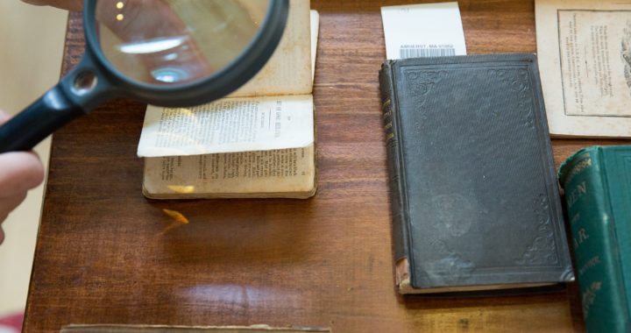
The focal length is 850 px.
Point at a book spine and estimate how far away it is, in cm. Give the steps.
Position in the image: (393, 159)
Edges: (386, 61), (397, 265)
Size in the image = √((397 − 386)² + (265 − 61)²) = 204 px
True size ≈ 16.1 cm
Depth = focal length × true size / size in the image = 850 × 16.1 / 204 = 67.1 cm
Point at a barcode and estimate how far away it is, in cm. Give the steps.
Position in the image: (426, 52)
Edges: (400, 53), (455, 52)
Size in the image = √((455 − 400)² + (53 − 52)²) = 55 px
True size ≈ 4.6 cm
Depth = focal length × true size / size in the image = 850 × 4.6 / 55 = 71.1 cm
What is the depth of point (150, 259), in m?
0.661
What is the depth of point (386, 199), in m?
0.674
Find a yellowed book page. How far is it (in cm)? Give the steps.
Position in the image: (229, 126)
Edges: (141, 135), (313, 117)
Size in the image = √((313 − 141)² + (135 − 117)²) = 173 px
True size ≈ 13.7 cm
Depth = focal length × true size / size in the image = 850 × 13.7 / 173 = 67.3 cm
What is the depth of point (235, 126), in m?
0.670
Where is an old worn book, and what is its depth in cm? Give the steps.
Position in the image: (471, 175)
Edges: (448, 58), (493, 287)
Size in the image = √((493 − 448)² + (287 − 58)²) = 233 px
True size ≈ 18.0 cm
Depth = focal length × true size / size in the image = 850 × 18.0 / 233 = 65.7 cm
